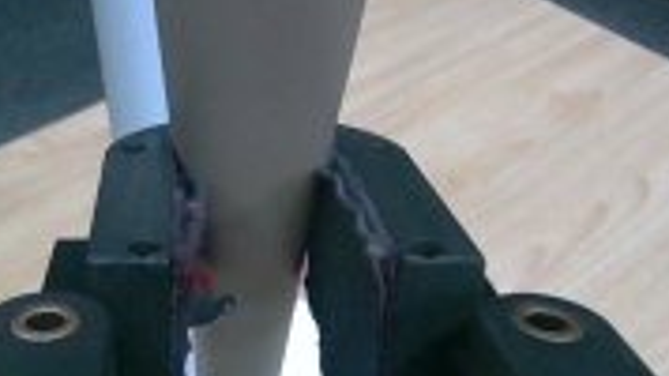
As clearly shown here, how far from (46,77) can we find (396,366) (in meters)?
1.550

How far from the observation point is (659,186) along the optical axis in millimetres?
480

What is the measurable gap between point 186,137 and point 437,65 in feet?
1.563

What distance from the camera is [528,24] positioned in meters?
0.591

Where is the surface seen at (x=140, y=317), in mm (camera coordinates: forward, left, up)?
(75, 18, -12)

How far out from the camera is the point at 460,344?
81 mm

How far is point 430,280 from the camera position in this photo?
7.8 centimetres

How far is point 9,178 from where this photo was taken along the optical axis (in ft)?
1.512

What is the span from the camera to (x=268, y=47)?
0.079 meters

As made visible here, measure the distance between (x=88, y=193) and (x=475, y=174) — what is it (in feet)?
0.718

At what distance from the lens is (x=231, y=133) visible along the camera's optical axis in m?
0.087

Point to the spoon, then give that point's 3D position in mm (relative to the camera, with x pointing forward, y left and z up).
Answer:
(249, 242), at (97, 10, -6)

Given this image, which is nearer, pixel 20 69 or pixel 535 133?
pixel 535 133

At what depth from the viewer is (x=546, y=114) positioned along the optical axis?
1.707 feet

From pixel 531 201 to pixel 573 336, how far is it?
400 mm

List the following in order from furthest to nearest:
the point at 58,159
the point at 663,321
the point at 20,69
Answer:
the point at 20,69
the point at 58,159
the point at 663,321

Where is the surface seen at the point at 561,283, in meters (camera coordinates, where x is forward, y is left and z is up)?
(0.427, -0.107, -0.046)

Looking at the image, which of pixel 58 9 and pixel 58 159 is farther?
pixel 58 9
